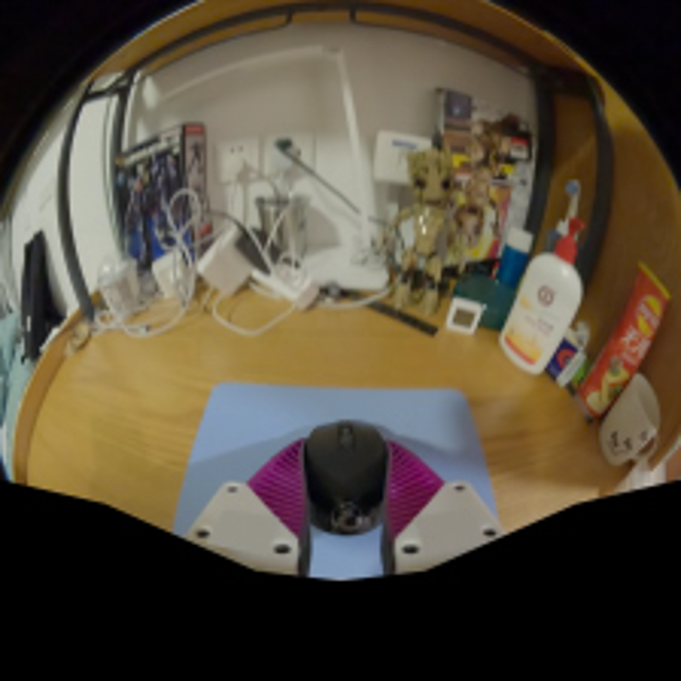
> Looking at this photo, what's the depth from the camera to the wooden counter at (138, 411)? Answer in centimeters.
around 22 cm
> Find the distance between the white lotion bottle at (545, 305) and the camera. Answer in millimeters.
around 233 mm
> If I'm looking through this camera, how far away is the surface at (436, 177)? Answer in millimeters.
around 302 mm
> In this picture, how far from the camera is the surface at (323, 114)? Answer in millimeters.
around 328 mm
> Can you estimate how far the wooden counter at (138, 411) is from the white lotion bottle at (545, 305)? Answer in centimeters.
around 47 cm
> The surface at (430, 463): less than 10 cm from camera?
no
